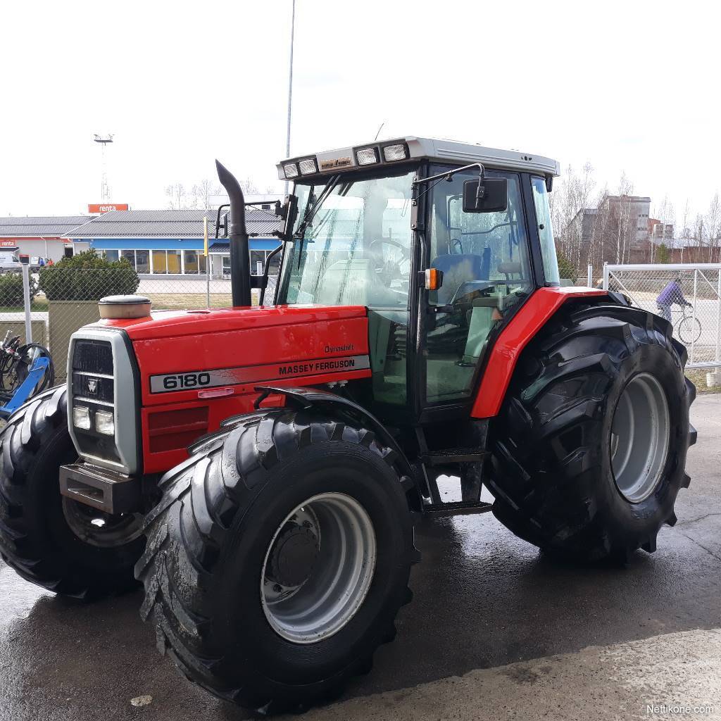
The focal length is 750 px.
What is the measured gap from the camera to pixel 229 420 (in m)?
3.24

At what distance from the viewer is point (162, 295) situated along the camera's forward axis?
68.2 feet

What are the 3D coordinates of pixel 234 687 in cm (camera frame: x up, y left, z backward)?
(-125, 48, -286)

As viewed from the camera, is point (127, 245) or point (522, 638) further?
point (127, 245)

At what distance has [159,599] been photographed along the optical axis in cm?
285

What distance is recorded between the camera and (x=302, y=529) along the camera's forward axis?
3283 mm

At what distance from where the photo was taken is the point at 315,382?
12.7 ft

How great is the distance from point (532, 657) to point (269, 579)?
1301 millimetres

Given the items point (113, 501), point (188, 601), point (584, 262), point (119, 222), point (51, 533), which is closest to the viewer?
point (188, 601)

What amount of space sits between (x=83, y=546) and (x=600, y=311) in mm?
3198

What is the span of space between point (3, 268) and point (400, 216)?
24.0m

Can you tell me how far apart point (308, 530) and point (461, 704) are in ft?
3.15

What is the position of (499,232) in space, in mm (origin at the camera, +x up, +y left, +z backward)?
(743, -809, -4371)

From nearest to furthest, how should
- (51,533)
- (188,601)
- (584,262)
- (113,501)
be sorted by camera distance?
1. (188,601)
2. (113,501)
3. (51,533)
4. (584,262)

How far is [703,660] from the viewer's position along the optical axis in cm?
347

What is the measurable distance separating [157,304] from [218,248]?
73.6ft

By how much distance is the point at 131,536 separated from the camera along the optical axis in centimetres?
409

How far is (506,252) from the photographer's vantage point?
4402 millimetres

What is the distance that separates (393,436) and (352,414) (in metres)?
0.74

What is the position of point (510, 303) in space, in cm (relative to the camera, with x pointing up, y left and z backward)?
(33, -88, -439)

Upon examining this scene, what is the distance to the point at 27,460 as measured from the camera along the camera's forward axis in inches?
150

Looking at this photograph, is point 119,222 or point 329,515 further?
point 119,222
